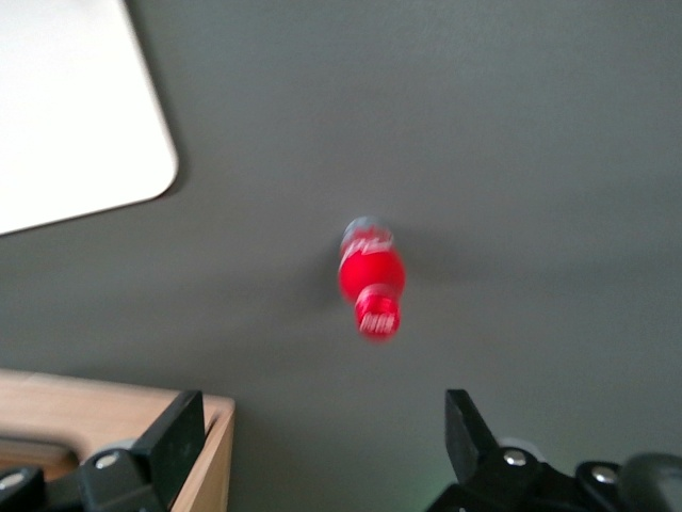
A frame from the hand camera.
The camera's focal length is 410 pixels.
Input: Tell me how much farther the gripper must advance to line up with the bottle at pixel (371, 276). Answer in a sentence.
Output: To be level with the bottle at pixel (371, 276), the gripper must still advance 12.9cm.
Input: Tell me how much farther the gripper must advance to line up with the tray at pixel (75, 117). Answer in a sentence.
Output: To be level with the tray at pixel (75, 117), the gripper must still advance 23.5cm.
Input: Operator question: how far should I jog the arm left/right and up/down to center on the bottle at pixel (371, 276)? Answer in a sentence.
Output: In the plane normal to the approach direction, the tool must move to align with the bottle at pixel (371, 276) by 2.6cm right and 2.3cm up.
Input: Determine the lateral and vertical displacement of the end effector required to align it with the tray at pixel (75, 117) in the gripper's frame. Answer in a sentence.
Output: To line the gripper up with the tray at pixel (75, 117) in its own frame, it should move 23.8cm left and 15.1cm up.
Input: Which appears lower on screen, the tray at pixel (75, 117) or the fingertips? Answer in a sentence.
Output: In the picture, the fingertips appear lower than the tray at pixel (75, 117).
